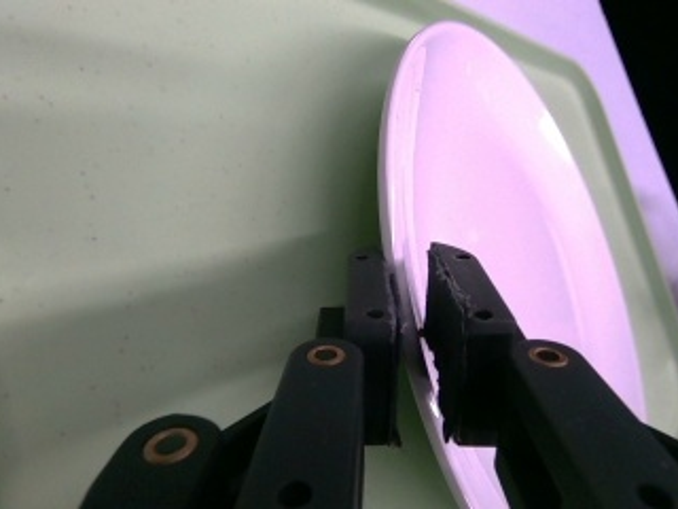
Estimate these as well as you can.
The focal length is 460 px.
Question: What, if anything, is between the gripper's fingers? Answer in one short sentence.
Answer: The rim of a pinkish plate or shallow dish is between the fingers.

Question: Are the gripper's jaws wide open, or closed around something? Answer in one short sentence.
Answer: The jaws are nearly closed, with a thin rim between them.

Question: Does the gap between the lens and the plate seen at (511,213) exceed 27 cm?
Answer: No

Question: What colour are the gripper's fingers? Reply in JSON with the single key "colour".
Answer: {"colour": "black"}

